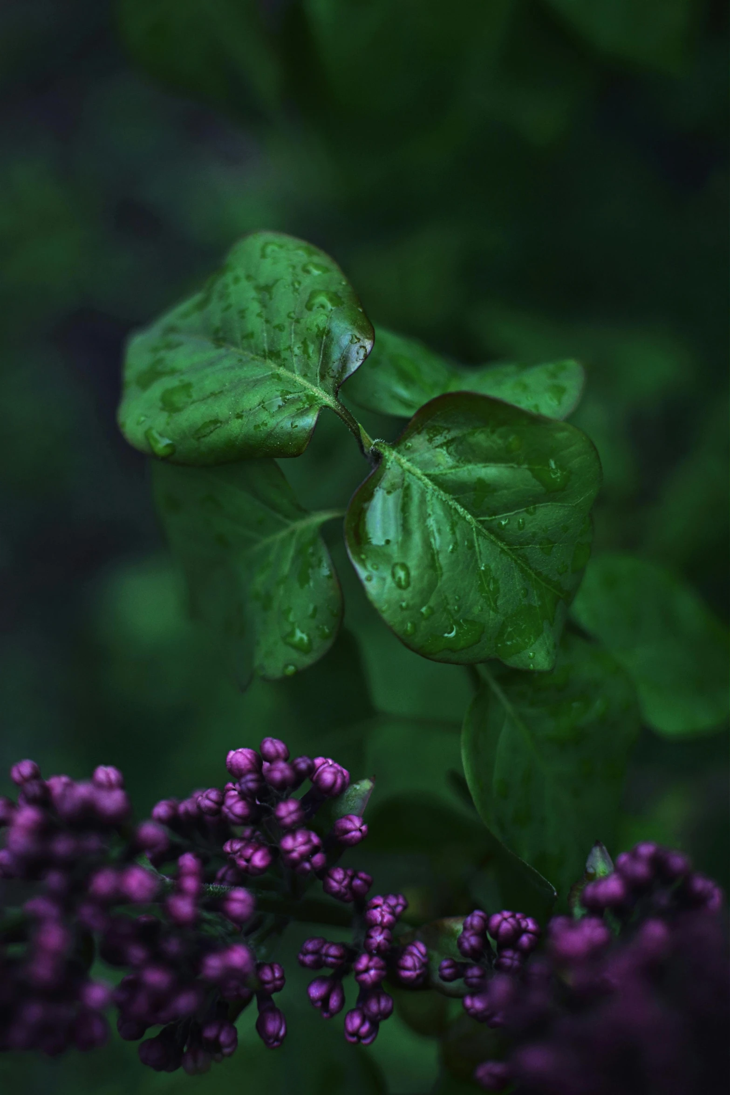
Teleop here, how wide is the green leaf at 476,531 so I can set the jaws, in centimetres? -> around 4.2 centimeters
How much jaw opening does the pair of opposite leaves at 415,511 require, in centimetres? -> around 8.4 centimeters
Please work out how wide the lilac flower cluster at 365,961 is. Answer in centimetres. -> around 2.0 centimeters
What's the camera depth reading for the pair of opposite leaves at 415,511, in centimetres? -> around 20.8 centimeters
